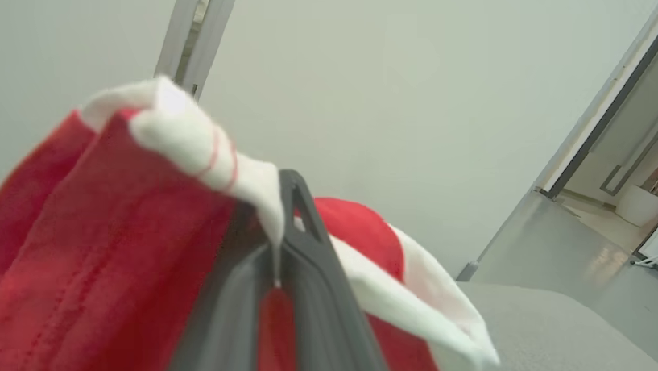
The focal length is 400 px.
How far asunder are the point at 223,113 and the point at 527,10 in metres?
0.673

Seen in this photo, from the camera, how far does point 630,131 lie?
14.005 ft

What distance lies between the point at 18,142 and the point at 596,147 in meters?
4.751

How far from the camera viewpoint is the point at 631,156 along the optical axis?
14.672 ft

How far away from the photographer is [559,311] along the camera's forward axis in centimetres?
88.5

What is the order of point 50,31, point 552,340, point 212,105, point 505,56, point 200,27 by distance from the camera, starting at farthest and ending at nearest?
point 505,56 → point 552,340 → point 212,105 → point 200,27 → point 50,31

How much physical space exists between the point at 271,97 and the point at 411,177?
1.429 ft

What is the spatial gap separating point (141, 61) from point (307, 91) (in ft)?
1.005

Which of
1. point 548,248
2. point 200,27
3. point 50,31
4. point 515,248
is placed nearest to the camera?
point 50,31

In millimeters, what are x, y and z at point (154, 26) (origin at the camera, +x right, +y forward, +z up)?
(-271, 565, 248)

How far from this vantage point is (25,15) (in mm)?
475

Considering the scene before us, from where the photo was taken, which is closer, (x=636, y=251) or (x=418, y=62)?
(x=418, y=62)

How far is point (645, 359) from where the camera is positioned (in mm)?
877

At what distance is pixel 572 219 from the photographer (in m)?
3.889

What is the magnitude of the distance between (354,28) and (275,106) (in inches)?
7.99

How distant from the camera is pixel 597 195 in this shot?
4.581 metres

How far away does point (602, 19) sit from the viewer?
0.984 meters

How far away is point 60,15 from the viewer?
49.7cm

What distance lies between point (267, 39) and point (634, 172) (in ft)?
16.687

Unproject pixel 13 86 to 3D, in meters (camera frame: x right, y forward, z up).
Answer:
(-0.475, 0.515, 0.146)

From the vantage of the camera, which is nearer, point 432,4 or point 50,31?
point 50,31

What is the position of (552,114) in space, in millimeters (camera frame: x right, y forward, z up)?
(562, 1092, 185)
